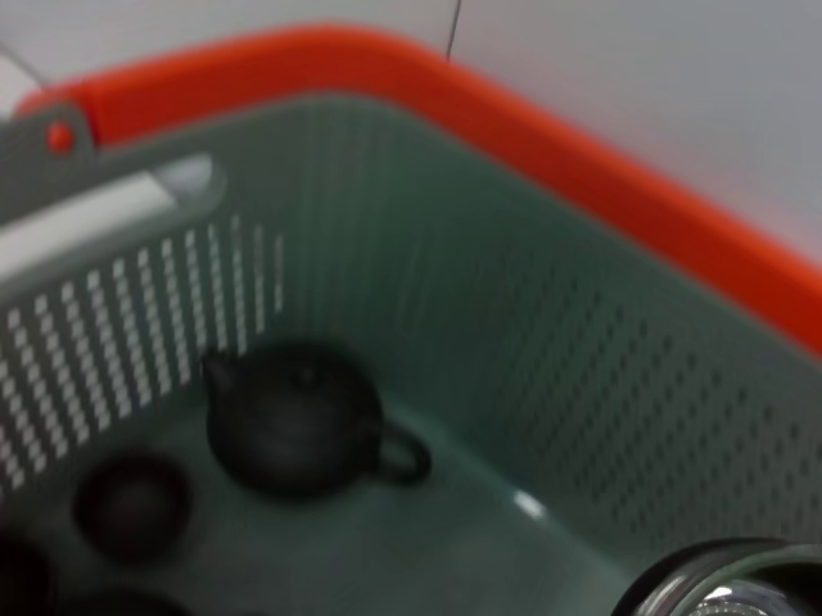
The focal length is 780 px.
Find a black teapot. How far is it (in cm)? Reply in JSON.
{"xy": [298, 417], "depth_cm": 34.2}
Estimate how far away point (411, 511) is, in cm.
37.8
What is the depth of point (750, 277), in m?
0.25
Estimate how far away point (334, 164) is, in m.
0.33
